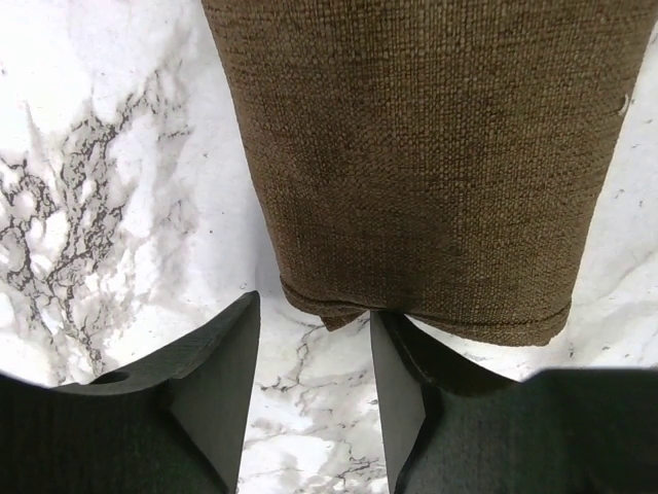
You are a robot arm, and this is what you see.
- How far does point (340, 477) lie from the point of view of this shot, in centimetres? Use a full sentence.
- The z-distance from the camera to point (340, 477) is 24.3 cm.
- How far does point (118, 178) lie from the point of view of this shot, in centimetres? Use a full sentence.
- The z-distance from the camera to point (118, 178) is 13.1 cm.
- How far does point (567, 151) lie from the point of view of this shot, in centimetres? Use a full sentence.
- The z-distance from the camera to point (567, 151) is 8.6 cm.
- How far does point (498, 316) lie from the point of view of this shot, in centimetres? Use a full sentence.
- The z-distance from the camera to point (498, 316) is 11.0 cm.
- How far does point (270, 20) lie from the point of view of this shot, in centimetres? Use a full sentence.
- The z-distance from the camera to point (270, 20) is 7.9 cm.
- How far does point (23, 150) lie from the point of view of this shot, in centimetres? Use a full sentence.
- The z-distance from the camera to point (23, 150) is 12.9 cm.
